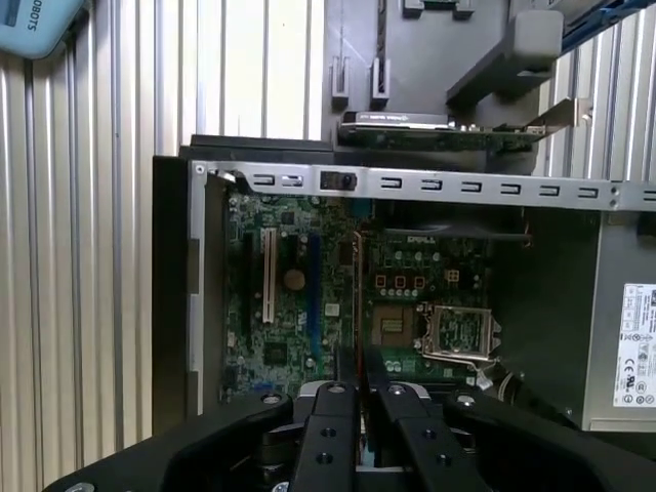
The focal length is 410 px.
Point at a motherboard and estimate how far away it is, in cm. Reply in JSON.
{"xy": [294, 260], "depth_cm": 37.8}
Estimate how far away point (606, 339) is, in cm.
24.7
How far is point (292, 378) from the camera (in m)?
0.389
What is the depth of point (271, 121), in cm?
38.2
